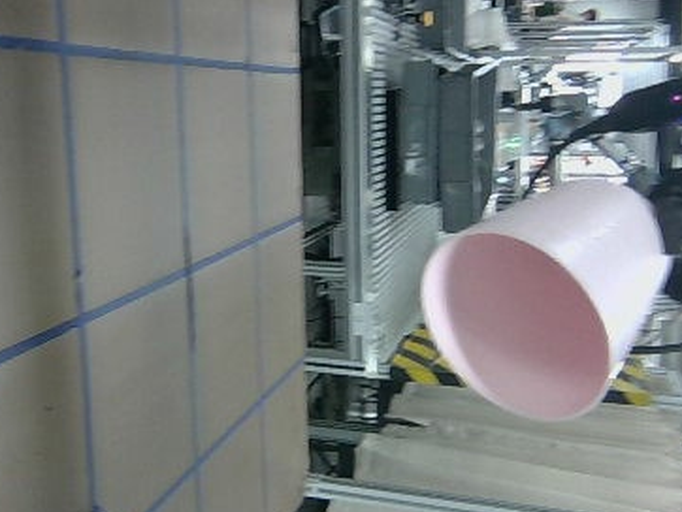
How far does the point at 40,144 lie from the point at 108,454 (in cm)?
32.1

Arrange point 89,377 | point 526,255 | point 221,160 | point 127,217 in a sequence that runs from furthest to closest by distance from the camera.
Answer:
point 221,160 > point 127,217 > point 89,377 > point 526,255

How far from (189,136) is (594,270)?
68.5 cm

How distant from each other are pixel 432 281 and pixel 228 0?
753 mm

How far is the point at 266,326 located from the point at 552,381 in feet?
2.984

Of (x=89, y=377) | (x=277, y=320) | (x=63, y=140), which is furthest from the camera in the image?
(x=277, y=320)

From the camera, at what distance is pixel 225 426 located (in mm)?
1158

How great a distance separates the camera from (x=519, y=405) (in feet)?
1.408

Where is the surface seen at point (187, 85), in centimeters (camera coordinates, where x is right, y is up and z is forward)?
(-17.3, 19.3, 97.5)

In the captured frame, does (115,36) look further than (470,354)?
Yes

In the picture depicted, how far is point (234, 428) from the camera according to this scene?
119.1 cm

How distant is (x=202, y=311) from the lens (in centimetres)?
105.6

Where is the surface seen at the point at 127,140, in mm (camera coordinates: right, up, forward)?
(-210, 114, 845)

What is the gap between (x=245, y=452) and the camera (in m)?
1.241

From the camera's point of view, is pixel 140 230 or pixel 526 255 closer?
pixel 526 255

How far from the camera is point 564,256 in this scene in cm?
37.6

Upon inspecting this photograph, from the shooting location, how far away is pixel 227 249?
1132mm

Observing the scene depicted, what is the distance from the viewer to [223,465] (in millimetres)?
1157

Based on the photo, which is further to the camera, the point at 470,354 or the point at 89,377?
the point at 89,377

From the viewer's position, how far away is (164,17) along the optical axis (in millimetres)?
911

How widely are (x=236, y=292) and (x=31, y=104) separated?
20.98 inches

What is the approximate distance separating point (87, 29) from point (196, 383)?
46.5cm

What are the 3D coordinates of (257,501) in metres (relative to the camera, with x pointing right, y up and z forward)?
(-0.126, -0.370, 1.309)
